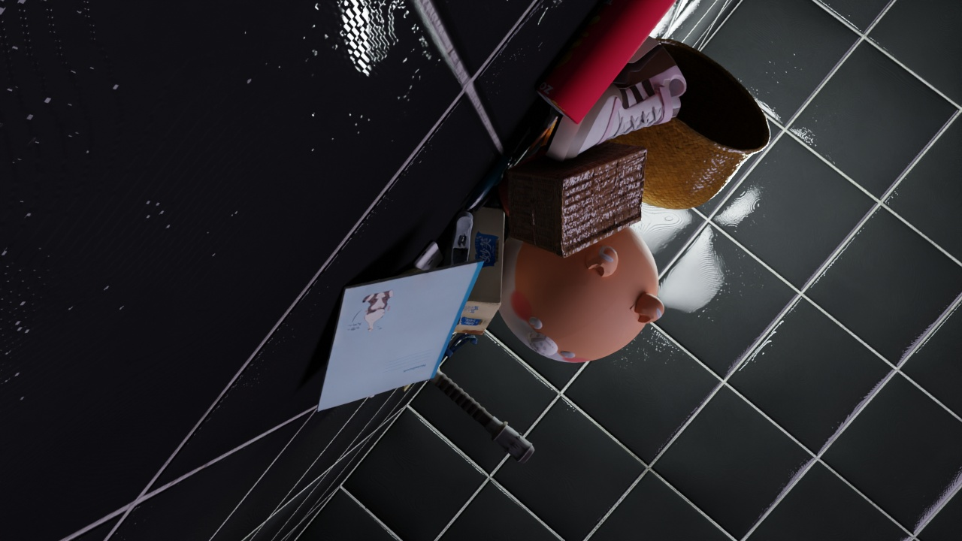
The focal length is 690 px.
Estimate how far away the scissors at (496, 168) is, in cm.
98.1
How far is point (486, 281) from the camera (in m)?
1.08
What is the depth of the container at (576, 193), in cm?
99.3
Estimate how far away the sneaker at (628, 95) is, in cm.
97.8
